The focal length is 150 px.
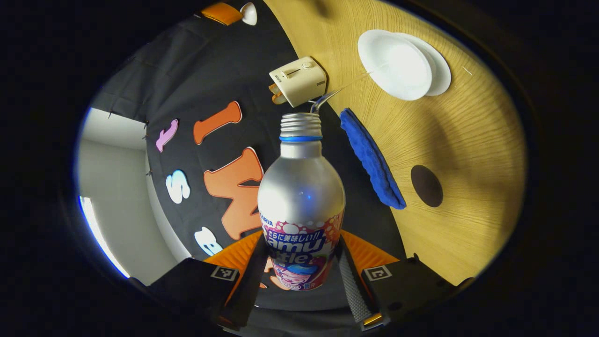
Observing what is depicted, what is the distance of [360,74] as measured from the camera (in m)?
0.227

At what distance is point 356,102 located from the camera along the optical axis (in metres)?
0.333

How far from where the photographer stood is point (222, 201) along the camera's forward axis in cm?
58.3

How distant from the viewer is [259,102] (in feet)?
1.889

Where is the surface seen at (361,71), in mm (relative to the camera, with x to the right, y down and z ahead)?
(126, -226, 217)

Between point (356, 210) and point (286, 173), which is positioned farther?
point (356, 210)

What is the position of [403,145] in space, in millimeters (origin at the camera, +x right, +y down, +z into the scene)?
(190, -52, 221)

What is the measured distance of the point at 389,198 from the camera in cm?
32.0

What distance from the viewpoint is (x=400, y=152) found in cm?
24.0

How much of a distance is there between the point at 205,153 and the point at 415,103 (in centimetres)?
77.5

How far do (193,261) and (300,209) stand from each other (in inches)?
3.23

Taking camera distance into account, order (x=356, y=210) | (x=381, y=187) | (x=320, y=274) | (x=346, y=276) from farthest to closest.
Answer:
(x=356, y=210)
(x=381, y=187)
(x=320, y=274)
(x=346, y=276)

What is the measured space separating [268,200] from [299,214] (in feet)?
0.070

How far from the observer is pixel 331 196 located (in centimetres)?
8.7

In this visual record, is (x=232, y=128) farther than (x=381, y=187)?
Yes

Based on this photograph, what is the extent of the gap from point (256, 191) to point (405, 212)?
1.658ft

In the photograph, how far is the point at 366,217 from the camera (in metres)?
0.481

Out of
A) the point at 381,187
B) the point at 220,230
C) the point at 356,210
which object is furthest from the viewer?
the point at 220,230

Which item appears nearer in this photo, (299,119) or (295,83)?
(299,119)

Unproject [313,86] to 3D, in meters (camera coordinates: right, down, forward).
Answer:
(0.048, -0.310, 0.412)

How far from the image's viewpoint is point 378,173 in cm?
32.4

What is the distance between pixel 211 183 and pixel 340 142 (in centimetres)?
58.7

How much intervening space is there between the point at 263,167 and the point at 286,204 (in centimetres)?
48.2
